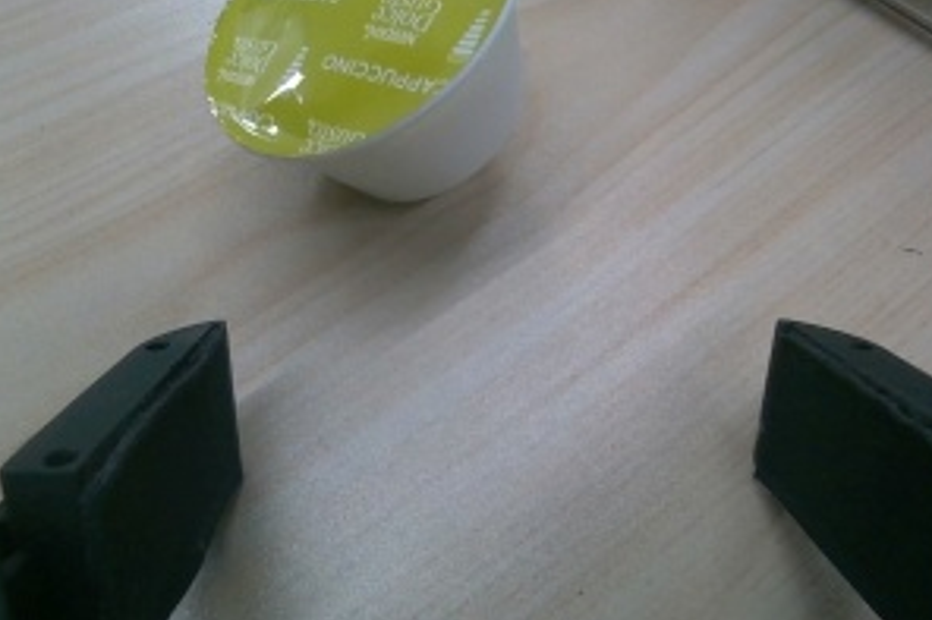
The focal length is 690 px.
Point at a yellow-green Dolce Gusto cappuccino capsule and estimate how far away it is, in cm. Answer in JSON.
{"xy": [363, 73], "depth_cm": 10.3}
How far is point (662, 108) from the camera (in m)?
0.140
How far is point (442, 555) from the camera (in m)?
0.098
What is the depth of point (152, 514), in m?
0.071
